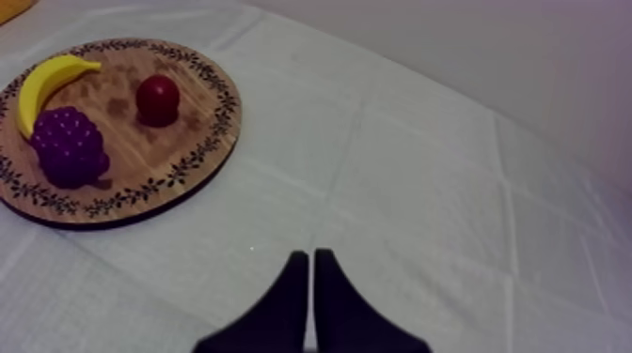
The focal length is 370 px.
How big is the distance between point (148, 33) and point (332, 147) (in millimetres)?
340

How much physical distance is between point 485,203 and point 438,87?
250mm

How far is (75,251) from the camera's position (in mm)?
238

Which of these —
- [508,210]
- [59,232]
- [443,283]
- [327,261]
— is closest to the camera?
[327,261]

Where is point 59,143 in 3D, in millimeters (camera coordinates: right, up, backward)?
(-223, 29, -246)

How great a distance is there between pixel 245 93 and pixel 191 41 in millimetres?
147

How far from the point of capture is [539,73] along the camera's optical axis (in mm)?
535

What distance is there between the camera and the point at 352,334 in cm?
6.3

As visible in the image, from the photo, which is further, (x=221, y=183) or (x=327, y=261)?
(x=221, y=183)

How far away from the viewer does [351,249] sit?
0.32m

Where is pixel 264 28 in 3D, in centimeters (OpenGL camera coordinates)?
(-10.1, 24.6, -55.9)

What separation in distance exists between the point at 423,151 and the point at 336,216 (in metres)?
0.17

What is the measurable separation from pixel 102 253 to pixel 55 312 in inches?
2.51

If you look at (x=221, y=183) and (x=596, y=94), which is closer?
(x=221, y=183)

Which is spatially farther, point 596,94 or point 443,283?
point 596,94

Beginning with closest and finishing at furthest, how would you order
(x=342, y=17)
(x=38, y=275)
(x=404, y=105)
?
(x=38, y=275) < (x=404, y=105) < (x=342, y=17)

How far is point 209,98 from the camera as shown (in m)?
0.40

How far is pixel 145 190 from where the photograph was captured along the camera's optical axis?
288mm

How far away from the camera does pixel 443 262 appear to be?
33.2 cm

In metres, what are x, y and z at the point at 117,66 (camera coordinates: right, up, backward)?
(-0.268, 0.143, -0.397)

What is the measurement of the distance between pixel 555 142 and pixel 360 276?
518 millimetres

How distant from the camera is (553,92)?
544mm

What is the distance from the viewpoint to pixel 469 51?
0.55 m
